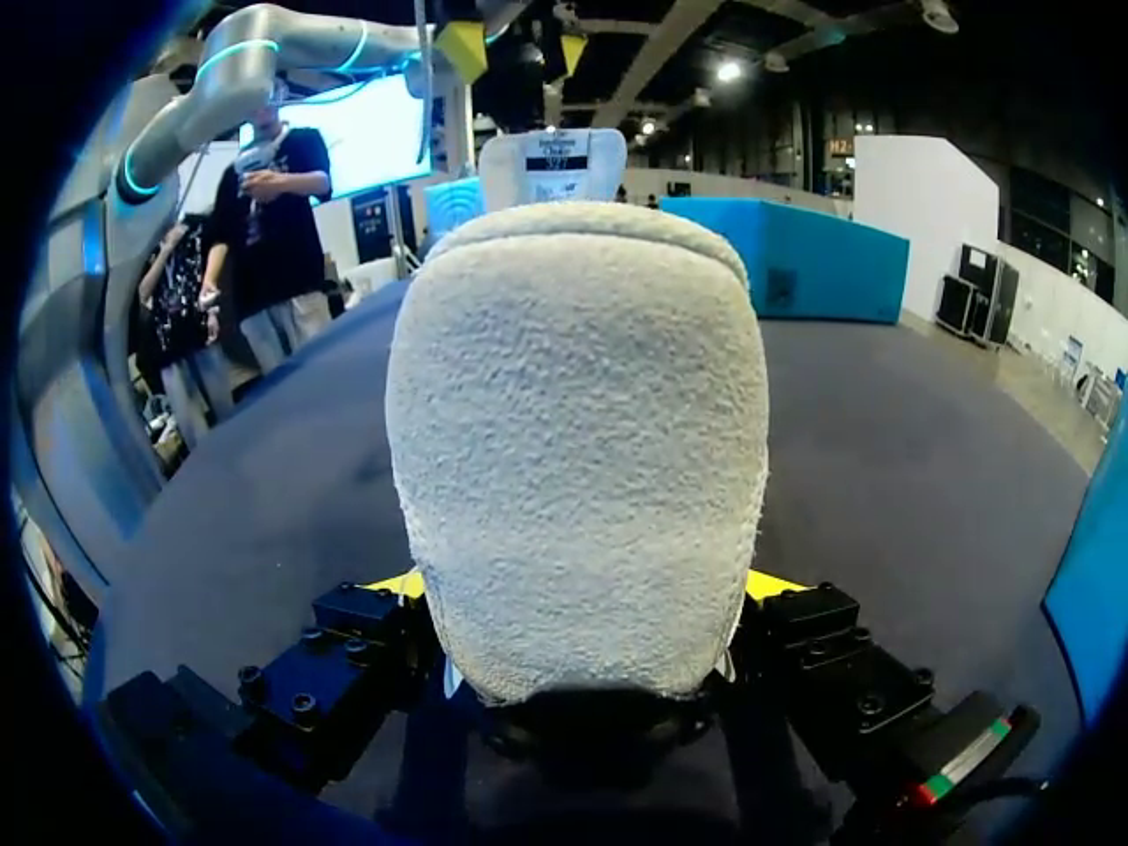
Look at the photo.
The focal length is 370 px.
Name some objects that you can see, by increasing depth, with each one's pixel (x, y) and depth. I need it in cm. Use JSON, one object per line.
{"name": "blue partition panel", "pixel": [801, 263], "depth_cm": 35.4}
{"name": "blue partition panel", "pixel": [450, 205], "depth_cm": 256.7}
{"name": "white chair", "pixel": [367, 279], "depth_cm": 350.6}

